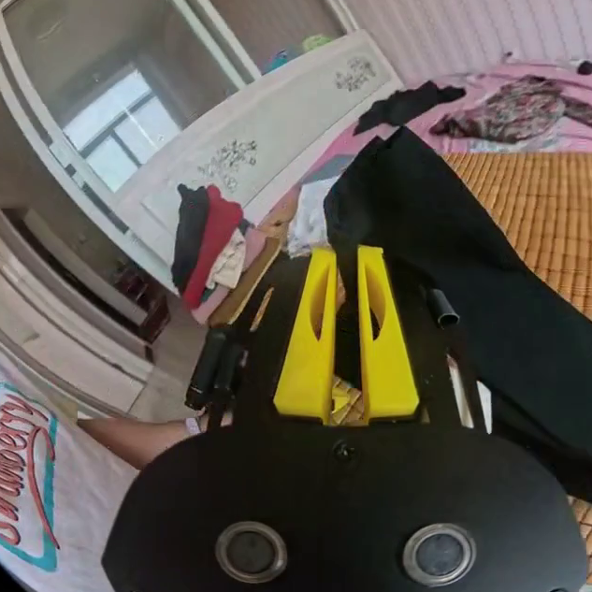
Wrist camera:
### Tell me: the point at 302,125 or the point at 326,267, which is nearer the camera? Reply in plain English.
Looking at the point at 302,125 and the point at 326,267, the camera sits closer to the point at 326,267.

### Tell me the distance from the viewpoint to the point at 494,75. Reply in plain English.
The distance from the camera to the point at 494,75 is 66.0 cm.

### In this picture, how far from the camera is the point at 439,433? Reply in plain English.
The range from the camera to the point at 439,433 is 4.7 cm.

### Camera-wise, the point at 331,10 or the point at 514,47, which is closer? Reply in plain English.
Out of the point at 331,10 and the point at 514,47, closest to the camera is the point at 514,47.

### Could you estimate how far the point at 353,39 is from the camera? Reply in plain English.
From the viewpoint of this photo, the point at 353,39 is 100.1 cm away.

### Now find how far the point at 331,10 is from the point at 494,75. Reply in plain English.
The 3D distance between the point at 494,75 and the point at 331,10 comes to 110.1 cm.

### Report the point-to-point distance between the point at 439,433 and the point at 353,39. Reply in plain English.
The Euclidean distance from the point at 439,433 to the point at 353,39 measures 178.7 cm.

